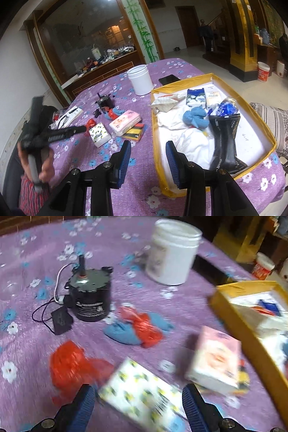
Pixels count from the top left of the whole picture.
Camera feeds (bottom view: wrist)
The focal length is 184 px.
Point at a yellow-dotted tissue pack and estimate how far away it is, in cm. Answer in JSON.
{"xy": [141, 400], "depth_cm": 15.9}
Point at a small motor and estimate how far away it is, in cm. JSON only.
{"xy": [89, 293], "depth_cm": 20.7}
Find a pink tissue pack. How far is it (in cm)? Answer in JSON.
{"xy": [215, 362], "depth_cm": 17.6}
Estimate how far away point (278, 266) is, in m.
2.274
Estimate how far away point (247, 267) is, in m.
1.880
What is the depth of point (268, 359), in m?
0.199
